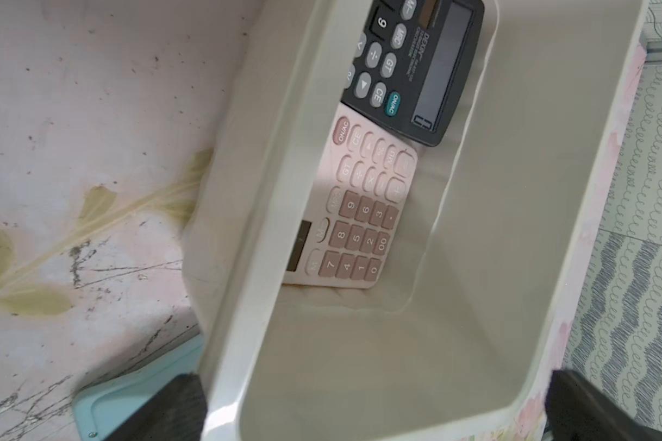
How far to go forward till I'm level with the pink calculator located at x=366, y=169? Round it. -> 18 centimetres
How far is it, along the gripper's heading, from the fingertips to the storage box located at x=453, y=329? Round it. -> 14 centimetres
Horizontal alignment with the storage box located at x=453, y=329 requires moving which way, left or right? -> right
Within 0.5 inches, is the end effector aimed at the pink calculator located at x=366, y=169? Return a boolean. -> false
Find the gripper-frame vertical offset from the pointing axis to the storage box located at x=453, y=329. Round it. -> down: 13 centimetres
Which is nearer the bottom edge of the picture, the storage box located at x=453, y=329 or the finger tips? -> the finger tips
